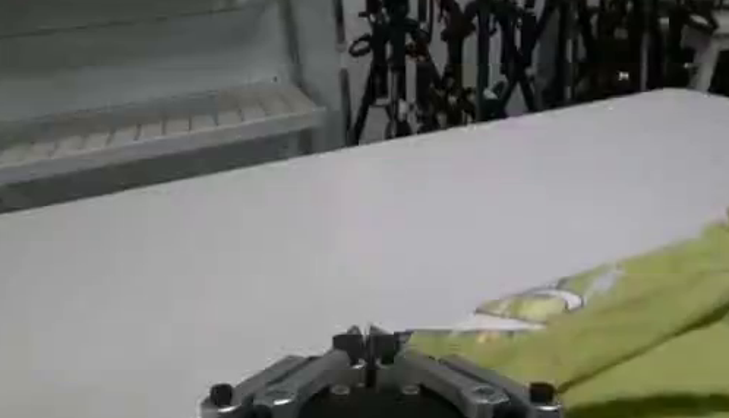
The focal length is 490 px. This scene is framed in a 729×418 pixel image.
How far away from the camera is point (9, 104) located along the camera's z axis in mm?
1176

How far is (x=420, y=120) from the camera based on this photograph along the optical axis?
1.216 meters

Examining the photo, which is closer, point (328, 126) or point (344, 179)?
point (344, 179)

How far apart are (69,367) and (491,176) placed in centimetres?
44.1

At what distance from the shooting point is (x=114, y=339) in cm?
33.0

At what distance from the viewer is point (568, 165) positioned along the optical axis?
1.845 ft

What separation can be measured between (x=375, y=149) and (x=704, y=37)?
4.331 ft

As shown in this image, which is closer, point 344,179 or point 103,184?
point 344,179

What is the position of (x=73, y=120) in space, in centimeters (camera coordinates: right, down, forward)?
(-72.3, -22.0, 116.2)

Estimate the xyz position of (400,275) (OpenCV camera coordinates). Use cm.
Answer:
(2.8, 5.3, 38.5)

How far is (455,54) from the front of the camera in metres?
1.282

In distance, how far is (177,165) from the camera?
1.336 meters

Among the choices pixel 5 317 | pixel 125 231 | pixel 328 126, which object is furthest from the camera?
pixel 328 126

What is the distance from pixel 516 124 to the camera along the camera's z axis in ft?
2.316

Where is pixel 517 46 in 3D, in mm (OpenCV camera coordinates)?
(472, -505, 1541)

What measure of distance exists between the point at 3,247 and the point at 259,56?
101.2 centimetres

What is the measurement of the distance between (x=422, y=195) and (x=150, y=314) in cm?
29.3

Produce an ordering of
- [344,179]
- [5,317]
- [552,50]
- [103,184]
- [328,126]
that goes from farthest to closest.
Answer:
[552,50]
[103,184]
[328,126]
[344,179]
[5,317]

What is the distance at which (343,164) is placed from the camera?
609 mm

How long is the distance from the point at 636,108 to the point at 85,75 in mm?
1236

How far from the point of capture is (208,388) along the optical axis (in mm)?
287

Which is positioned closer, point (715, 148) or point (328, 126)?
point (715, 148)

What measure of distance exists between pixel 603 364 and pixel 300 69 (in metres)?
1.093
